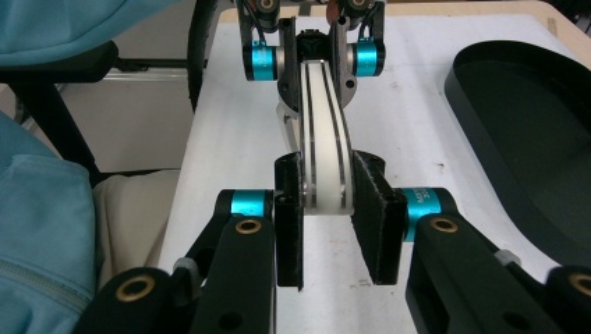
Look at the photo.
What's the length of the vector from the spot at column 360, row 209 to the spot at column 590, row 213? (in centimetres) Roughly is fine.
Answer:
about 31 cm
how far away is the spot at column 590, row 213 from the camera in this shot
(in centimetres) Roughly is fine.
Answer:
about 27 cm
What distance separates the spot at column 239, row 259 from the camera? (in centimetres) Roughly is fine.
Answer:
about 6 cm
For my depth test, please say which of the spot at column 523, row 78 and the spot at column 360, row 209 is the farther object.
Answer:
the spot at column 523, row 78
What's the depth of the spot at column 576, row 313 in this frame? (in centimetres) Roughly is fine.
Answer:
about 5 cm
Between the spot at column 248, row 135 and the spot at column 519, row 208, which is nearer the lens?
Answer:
the spot at column 519, row 208
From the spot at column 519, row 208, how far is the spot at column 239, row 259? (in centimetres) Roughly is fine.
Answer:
about 28 cm
